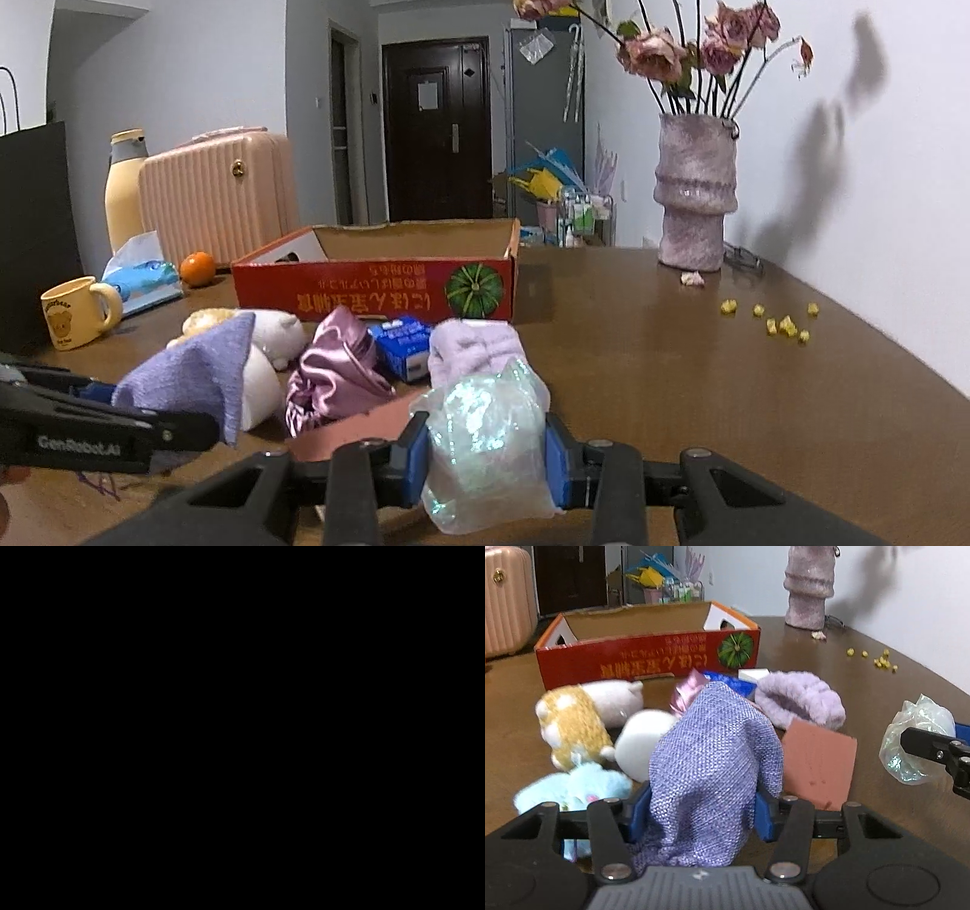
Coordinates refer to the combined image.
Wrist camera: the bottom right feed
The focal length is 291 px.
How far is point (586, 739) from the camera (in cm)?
22.9
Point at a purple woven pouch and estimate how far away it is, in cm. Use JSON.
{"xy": [712, 763], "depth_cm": 12.5}
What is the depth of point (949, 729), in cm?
15.2
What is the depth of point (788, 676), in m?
0.307
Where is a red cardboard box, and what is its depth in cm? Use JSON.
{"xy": [648, 655], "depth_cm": 39.1}
